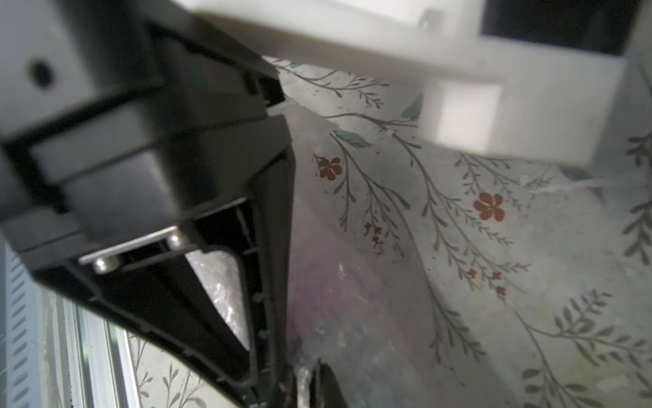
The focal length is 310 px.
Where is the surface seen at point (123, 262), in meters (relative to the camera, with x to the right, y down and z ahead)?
(-0.051, 0.014, 0.074)

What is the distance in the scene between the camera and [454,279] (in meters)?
0.154

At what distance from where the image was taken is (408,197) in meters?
0.173

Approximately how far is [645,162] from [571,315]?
0.236ft

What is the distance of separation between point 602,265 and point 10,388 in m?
0.398

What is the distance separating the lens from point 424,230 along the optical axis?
0.542 feet

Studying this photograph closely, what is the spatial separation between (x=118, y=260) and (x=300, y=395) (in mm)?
55

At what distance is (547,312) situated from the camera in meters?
0.139

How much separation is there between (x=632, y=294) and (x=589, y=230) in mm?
27

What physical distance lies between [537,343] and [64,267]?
0.566 ft

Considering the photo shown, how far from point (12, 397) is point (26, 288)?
8.1cm

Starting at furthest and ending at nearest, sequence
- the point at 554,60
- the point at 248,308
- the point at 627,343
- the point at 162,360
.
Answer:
the point at 162,360
the point at 627,343
the point at 248,308
the point at 554,60

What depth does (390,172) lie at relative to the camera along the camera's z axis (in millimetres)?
181

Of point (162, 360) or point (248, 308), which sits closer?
point (248, 308)

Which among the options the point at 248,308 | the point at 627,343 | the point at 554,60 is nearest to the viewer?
the point at 554,60

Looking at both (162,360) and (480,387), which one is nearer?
(480,387)

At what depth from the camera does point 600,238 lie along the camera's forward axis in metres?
0.141

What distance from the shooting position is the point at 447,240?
0.161 meters

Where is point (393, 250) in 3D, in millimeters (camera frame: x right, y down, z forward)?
(35, 24, 167)

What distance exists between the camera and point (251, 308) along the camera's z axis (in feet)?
0.277

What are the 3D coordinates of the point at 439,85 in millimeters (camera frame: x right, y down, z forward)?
(23, -23, 66)

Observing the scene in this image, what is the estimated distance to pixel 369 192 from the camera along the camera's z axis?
0.181 m

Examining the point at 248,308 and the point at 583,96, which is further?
the point at 248,308
